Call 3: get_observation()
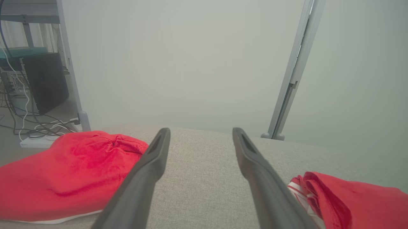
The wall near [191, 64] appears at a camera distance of 649 millimeters.
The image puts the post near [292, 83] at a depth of 660 millimeters.
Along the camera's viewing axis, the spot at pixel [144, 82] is 692 millimeters out.
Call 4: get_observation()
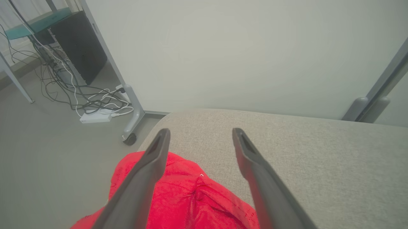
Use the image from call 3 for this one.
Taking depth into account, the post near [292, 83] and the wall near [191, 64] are 433 millimeters apart.
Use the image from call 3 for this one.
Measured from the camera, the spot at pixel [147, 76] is 680 millimeters away.
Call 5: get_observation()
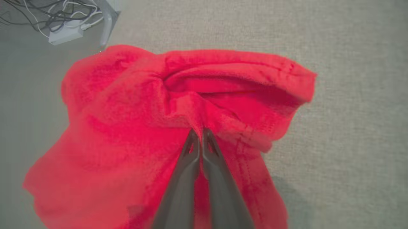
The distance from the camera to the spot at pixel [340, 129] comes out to 127 millimeters.
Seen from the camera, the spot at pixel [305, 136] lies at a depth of 129 millimeters.
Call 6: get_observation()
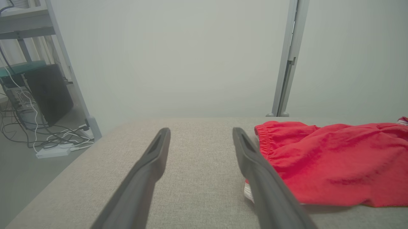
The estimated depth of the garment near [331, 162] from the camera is 224 millimeters.
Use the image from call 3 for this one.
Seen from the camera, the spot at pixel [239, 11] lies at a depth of 564 millimeters.
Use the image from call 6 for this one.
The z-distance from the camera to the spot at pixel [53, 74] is 1312 millimeters.
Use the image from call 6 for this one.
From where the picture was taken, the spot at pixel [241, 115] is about 773 millimeters away.
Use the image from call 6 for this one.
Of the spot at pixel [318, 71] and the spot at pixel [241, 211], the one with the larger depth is the spot at pixel [318, 71].
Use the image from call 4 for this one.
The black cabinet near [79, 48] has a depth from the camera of 1131 millimeters.
